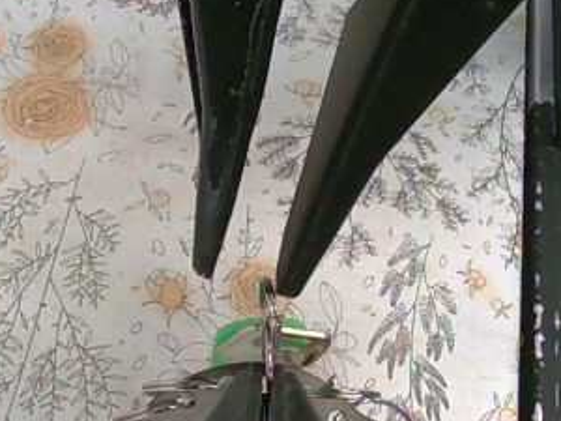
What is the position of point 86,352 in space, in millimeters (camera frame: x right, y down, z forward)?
(-77, 57, 286)

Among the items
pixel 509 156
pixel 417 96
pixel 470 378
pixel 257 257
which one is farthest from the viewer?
pixel 509 156

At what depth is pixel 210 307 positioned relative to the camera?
0.302 meters

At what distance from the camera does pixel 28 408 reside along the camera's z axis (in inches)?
10.66

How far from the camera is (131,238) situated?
0.318 meters

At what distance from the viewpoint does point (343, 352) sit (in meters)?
0.296

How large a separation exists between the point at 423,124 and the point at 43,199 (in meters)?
0.186

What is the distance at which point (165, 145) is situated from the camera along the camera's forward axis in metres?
0.348

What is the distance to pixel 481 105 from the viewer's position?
1.254 feet

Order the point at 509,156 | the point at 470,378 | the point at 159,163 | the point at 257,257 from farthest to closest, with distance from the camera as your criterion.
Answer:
the point at 509,156, the point at 159,163, the point at 257,257, the point at 470,378

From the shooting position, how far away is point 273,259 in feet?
1.056

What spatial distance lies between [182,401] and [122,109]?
0.739 feet

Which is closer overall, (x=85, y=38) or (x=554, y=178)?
(x=554, y=178)

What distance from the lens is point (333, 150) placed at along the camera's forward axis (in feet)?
0.433

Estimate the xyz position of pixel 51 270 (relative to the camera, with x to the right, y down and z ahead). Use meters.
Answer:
(-0.097, 0.025, 0.305)

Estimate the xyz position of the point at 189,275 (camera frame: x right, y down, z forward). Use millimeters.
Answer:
(-39, 28, 310)

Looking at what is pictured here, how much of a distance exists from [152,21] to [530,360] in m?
0.253

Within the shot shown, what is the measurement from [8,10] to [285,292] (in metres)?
0.299

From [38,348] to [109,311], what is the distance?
0.032 meters

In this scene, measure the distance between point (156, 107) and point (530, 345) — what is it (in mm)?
206

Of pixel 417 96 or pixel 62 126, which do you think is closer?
pixel 417 96

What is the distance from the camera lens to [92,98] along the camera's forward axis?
36.0 cm

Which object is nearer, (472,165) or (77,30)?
(472,165)
